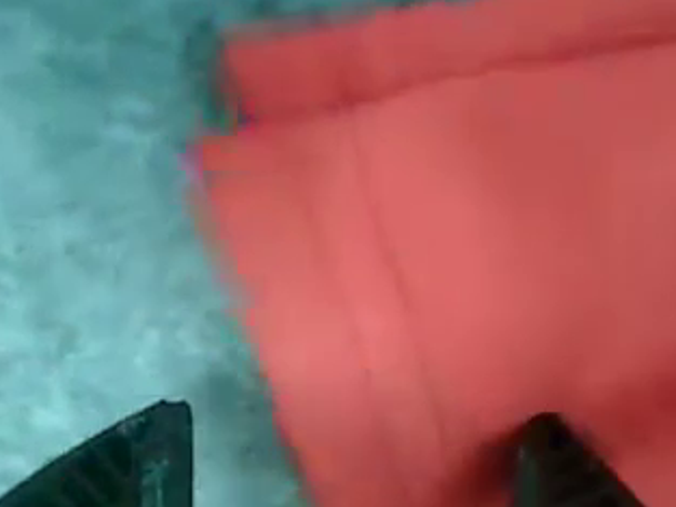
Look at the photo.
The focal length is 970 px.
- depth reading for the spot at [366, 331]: 4.7 in
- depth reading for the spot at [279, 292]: 4.6 in
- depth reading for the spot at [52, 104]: 4.2 in
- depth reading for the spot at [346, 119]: 4.1 in
